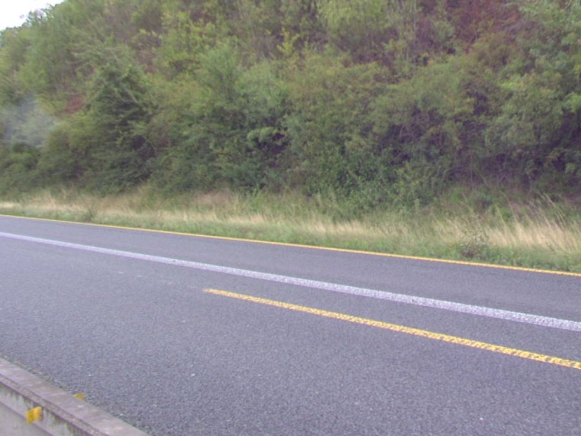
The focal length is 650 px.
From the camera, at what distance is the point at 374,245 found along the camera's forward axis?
12289 millimetres

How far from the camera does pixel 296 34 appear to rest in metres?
25.8

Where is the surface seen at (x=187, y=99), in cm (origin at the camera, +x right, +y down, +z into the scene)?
(-355, -413, 2373)

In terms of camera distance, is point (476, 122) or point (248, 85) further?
point (248, 85)

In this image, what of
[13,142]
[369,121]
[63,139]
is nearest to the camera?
[369,121]

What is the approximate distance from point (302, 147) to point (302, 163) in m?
0.49

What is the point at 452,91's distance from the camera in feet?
49.1

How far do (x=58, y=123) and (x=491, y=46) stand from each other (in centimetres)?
2225

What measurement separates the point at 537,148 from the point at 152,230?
1044cm

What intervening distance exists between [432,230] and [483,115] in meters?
4.88

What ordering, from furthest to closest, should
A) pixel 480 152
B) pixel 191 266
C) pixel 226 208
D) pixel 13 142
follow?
pixel 13 142 > pixel 226 208 > pixel 480 152 > pixel 191 266

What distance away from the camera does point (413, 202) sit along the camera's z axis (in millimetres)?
15276

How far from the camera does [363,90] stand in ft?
56.9

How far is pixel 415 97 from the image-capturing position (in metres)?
15.4

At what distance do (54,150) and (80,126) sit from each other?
4.77 metres

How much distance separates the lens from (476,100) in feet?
47.9

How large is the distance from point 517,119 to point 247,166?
34.7 ft

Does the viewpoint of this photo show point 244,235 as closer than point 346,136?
Yes

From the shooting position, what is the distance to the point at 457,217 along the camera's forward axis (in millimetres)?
13834

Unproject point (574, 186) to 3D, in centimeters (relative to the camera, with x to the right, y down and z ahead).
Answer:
(592, -62, 1281)

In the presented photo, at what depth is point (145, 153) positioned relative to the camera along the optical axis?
27.3 meters

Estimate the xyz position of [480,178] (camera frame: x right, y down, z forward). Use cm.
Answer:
(443, -88, 1472)

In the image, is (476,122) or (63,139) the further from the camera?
(63,139)
